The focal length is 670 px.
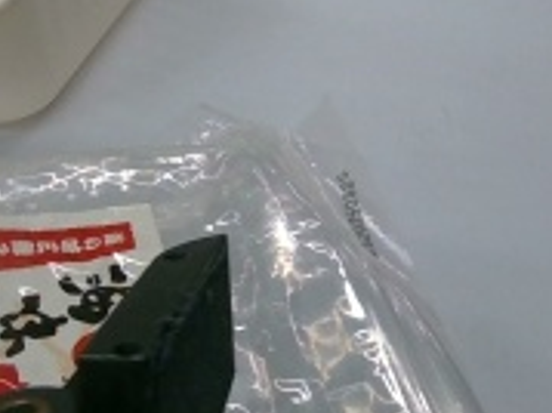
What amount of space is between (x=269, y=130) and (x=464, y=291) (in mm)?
96

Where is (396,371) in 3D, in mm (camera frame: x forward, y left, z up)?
(184, -34, -46)

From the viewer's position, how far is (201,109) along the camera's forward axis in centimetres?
26.1

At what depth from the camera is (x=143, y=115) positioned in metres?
0.257

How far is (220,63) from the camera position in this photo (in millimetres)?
282

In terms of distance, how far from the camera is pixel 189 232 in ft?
0.713

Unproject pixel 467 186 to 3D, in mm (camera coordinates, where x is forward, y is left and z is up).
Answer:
(237, -69, 7)

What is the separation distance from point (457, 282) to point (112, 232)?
105 millimetres

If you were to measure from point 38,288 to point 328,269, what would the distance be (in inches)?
3.29

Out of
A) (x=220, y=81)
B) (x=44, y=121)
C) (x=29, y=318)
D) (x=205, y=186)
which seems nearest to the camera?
(x=29, y=318)

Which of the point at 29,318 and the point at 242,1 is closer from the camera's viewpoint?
the point at 29,318

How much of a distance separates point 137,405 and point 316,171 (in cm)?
17.8

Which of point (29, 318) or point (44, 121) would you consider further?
point (44, 121)

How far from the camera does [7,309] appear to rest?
0.167m

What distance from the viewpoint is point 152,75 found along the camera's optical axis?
27.5 centimetres

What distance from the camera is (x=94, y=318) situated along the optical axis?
16.8 cm

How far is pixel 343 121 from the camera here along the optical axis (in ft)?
0.852

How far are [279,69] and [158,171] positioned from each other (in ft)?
0.245

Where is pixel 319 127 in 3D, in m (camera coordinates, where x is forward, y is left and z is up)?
(0.256, -0.017, 0.030)

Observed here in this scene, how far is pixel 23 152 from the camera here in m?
0.242

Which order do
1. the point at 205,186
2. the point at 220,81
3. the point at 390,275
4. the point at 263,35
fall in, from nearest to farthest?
the point at 390,275 → the point at 205,186 → the point at 220,81 → the point at 263,35

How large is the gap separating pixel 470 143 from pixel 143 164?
12.1 centimetres

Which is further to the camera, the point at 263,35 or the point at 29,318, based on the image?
the point at 263,35
